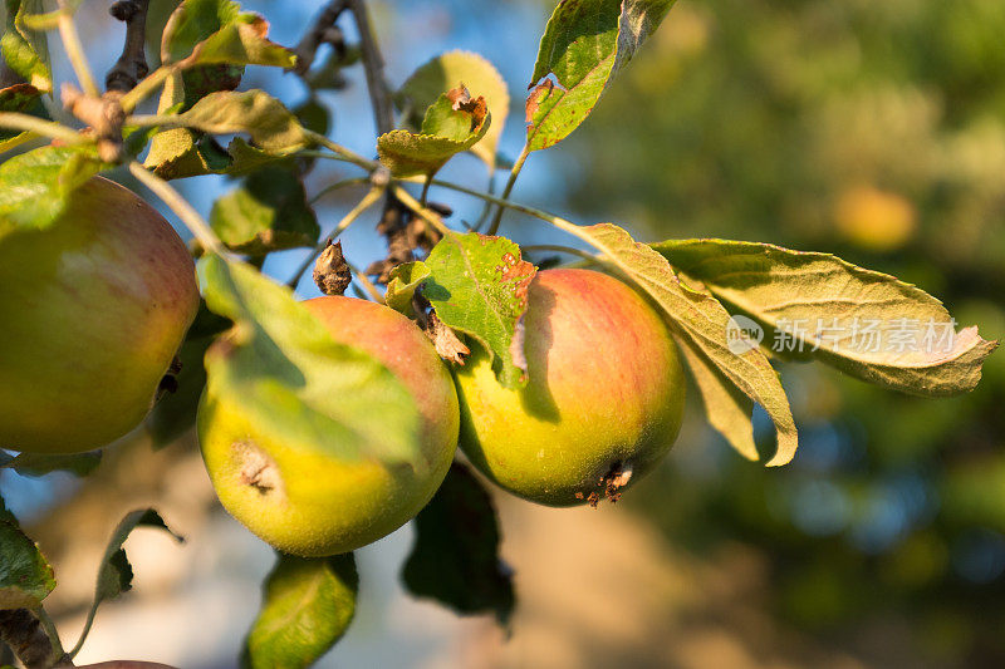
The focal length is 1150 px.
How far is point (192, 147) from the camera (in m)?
0.296
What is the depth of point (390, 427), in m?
0.240
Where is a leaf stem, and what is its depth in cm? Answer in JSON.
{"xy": [337, 232], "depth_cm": 32.1}
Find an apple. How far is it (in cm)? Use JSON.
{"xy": [322, 480], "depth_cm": 26.7}
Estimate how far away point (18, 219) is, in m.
0.238
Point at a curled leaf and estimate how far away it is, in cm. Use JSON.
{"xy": [436, 134], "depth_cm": 30.9}
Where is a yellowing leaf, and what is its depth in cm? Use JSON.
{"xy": [699, 328], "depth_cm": 30.1}
